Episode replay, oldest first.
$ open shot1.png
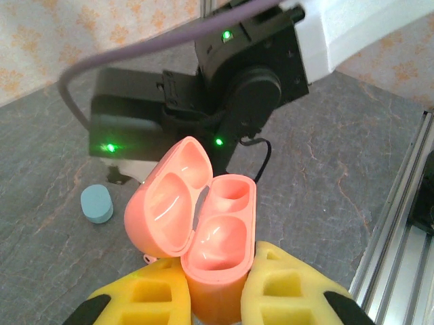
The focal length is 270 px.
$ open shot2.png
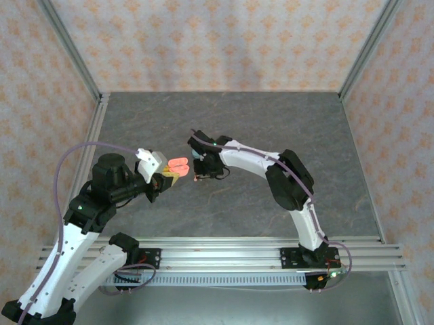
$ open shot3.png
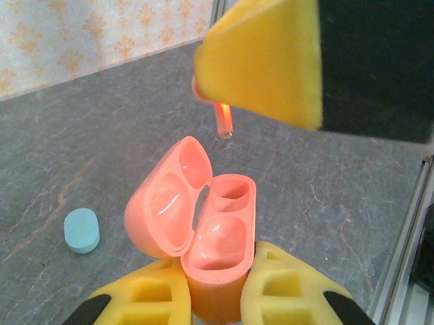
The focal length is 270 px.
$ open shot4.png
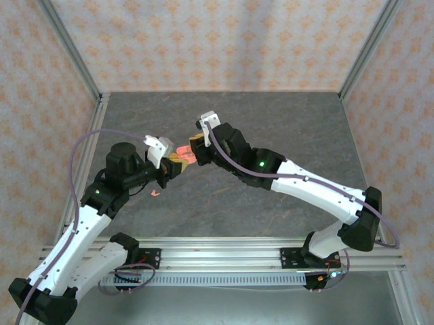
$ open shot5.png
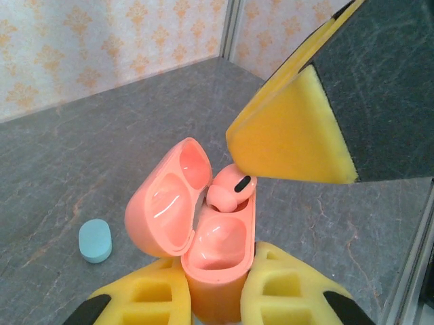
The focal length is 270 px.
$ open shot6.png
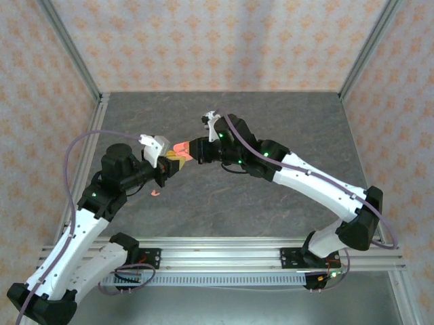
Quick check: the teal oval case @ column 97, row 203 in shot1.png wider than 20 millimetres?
Yep.

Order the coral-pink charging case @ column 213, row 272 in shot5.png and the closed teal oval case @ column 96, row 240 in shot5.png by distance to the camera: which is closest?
The coral-pink charging case is closer to the camera.

